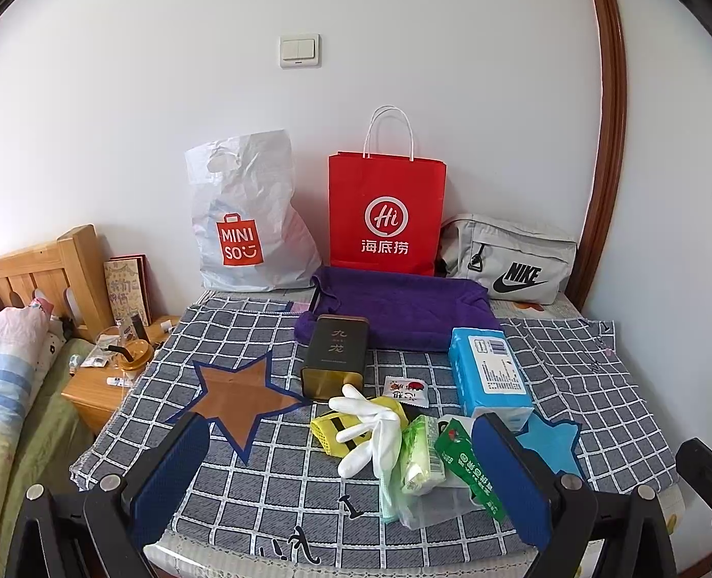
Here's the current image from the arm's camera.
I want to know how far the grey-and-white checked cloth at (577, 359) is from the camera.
0.494m

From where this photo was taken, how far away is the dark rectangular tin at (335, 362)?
0.381m

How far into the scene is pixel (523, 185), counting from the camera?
0.691m

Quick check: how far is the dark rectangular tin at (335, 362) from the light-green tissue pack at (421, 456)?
0.162m

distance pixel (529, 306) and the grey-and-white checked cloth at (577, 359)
0.190m

